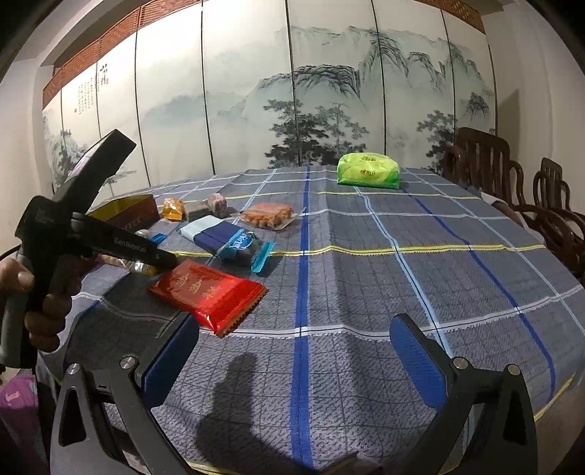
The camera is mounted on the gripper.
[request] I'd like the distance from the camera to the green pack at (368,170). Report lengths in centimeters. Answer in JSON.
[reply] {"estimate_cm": 44.2}
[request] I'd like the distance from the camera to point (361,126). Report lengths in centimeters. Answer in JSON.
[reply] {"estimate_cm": 108.0}
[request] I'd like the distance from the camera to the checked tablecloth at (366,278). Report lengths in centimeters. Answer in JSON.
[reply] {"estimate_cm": 19.8}
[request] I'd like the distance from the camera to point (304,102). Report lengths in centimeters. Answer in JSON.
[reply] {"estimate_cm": 101.2}
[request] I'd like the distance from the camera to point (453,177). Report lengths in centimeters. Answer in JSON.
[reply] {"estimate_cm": 105.5}
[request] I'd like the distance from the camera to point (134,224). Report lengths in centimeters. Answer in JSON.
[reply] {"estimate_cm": 33.1}
